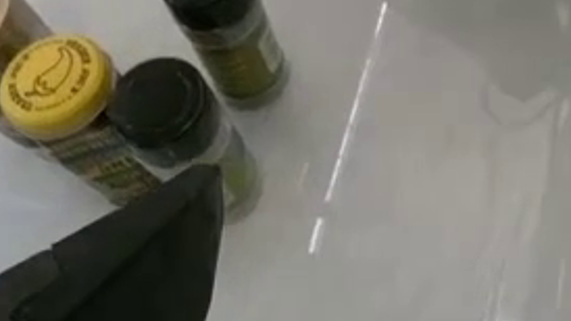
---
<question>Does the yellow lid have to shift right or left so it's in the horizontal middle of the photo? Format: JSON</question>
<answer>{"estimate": "right"}</answer>
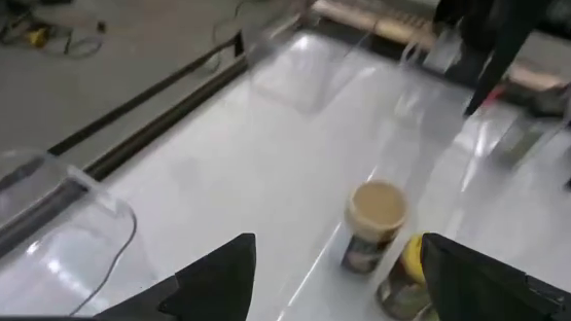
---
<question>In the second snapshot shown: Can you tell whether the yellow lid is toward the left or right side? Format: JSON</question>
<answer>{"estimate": "right"}</answer>
